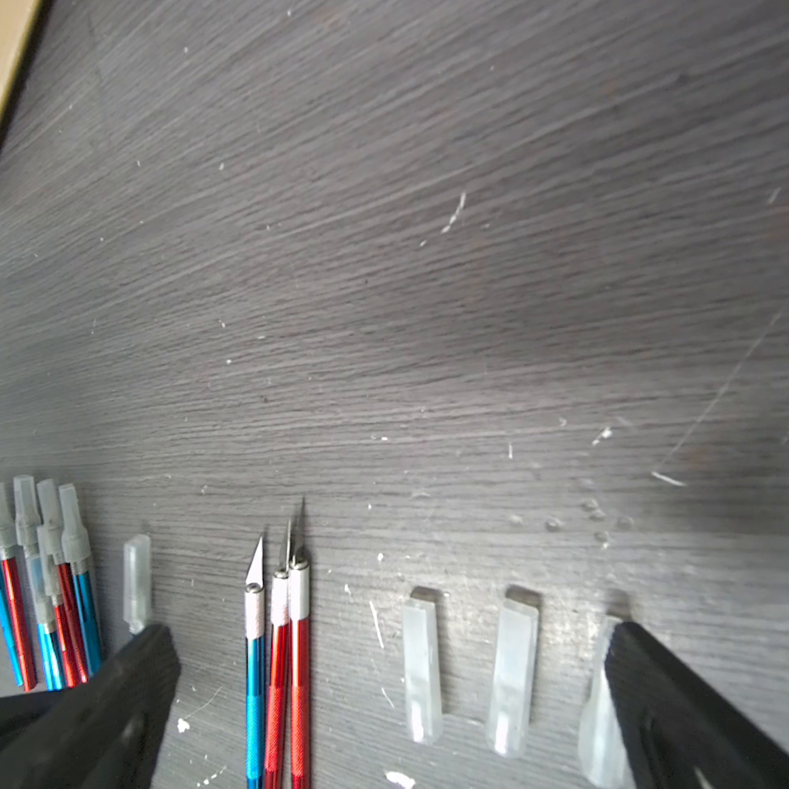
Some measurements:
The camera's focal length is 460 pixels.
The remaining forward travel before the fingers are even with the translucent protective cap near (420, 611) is 4.5 centimeters.
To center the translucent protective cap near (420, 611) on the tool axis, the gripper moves 0.5 centimeters right and 4.8 centimeters down.
